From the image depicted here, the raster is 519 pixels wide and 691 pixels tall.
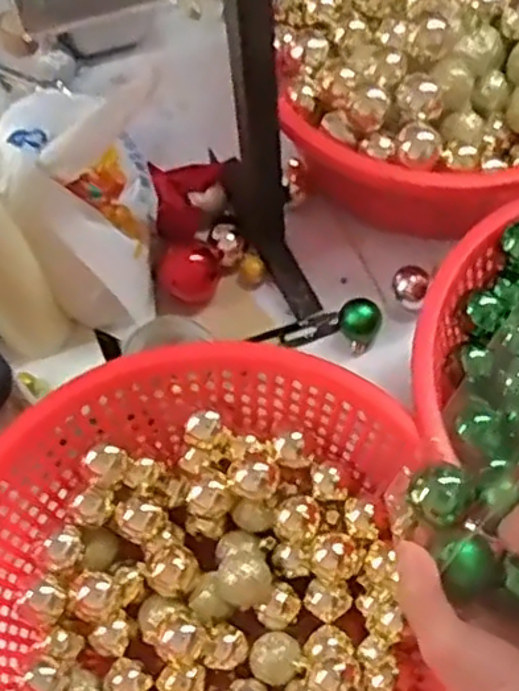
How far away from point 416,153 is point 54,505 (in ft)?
1.301

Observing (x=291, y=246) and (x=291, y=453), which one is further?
(x=291, y=246)

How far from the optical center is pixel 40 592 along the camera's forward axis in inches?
23.01

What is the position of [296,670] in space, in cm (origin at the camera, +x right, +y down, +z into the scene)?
(2.6, 23.7, 56.8)

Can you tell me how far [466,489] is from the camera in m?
0.438

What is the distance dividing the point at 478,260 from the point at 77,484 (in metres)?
0.357

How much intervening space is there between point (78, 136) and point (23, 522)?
0.298m

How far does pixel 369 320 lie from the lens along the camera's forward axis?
736mm

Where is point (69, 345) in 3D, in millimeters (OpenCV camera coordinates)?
(-173, 3, 776)

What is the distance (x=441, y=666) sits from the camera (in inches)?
14.62

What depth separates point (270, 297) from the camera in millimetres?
780

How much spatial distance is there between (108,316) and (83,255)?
77 mm

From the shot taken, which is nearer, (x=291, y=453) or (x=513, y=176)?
(x=291, y=453)

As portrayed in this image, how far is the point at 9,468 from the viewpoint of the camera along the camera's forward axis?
1.950 ft

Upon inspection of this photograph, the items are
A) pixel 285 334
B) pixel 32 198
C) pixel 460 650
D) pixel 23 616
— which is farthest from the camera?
pixel 285 334

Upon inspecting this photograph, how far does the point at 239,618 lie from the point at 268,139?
378mm

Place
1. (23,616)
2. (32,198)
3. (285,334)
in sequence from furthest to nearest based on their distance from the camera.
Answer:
(285,334) → (32,198) → (23,616)

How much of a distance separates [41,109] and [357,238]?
30.0cm

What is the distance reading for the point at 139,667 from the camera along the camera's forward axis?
587 mm

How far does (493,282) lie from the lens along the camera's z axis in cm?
63.9

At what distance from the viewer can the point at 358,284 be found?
79.0cm

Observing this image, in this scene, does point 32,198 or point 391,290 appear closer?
point 32,198

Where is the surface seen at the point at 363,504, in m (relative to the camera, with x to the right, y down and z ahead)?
(0.079, 0.121, 0.608)
